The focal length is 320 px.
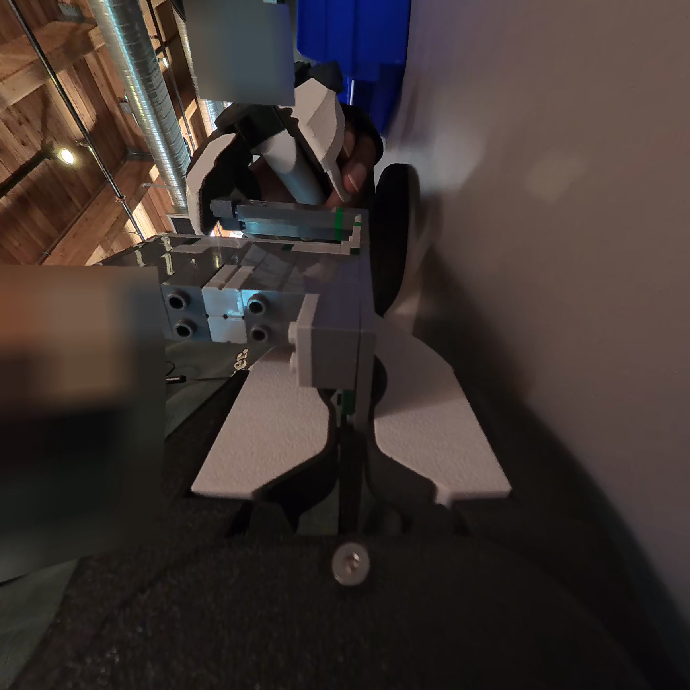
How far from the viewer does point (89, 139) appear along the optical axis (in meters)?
2.77

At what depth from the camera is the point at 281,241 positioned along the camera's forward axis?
0.12 metres

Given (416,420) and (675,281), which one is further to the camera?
(416,420)

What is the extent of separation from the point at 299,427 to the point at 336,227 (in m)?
0.11

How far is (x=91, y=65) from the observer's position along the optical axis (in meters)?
3.26

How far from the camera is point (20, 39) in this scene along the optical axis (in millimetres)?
2592

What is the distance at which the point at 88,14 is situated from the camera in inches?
117.03

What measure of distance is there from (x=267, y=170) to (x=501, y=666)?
0.27 m

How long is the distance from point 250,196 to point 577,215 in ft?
0.64

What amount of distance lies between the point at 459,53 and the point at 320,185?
0.11m

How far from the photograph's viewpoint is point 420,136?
236mm

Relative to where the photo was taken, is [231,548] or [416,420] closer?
[231,548]

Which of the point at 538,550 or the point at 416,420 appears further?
the point at 416,420

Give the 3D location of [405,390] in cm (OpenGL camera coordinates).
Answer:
(1.7, -1.2, -8.8)

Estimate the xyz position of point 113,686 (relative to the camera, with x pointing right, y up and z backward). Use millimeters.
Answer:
(-28, -41, -40)

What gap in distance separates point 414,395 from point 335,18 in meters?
0.36

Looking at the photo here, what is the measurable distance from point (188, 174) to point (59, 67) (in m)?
3.94

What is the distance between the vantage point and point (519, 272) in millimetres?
102

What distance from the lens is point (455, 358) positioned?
0.15 m

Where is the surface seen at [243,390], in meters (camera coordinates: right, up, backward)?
(-0.028, -0.012, -0.089)

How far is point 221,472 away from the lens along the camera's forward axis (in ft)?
0.22
